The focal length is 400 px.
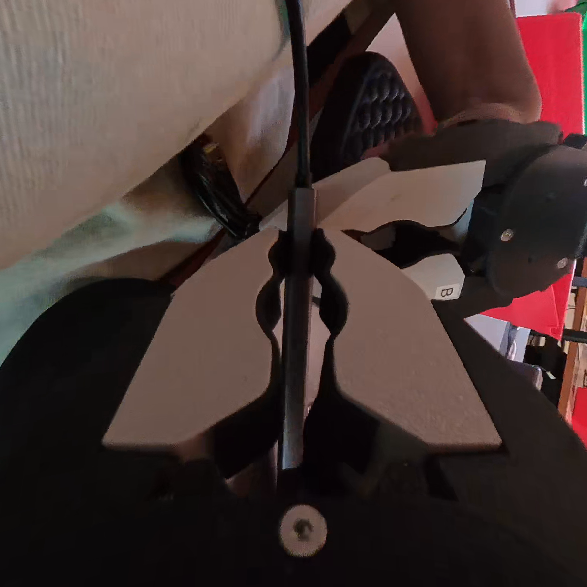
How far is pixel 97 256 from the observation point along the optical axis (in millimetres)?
147

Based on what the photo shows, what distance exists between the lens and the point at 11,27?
2.27 inches

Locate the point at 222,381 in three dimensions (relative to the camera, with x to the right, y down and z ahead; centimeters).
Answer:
(-1.3, 1.6, 7.6)

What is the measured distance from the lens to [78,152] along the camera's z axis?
0.281 feet

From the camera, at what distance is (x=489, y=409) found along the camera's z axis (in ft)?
0.234

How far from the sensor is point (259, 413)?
72mm

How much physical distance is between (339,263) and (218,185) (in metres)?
0.083

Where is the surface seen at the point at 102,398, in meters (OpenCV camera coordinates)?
(-0.034, 0.018, 0.074)

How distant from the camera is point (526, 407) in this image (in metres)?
0.072

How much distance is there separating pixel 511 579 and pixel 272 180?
20.5cm

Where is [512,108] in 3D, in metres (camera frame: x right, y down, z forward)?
(0.123, -0.104, 0.209)

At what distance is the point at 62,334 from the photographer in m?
0.145

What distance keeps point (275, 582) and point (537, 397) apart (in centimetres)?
5.4

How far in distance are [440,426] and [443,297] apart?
0.413 feet

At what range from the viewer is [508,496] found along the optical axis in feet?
0.196

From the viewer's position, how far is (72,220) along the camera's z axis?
4.19 inches
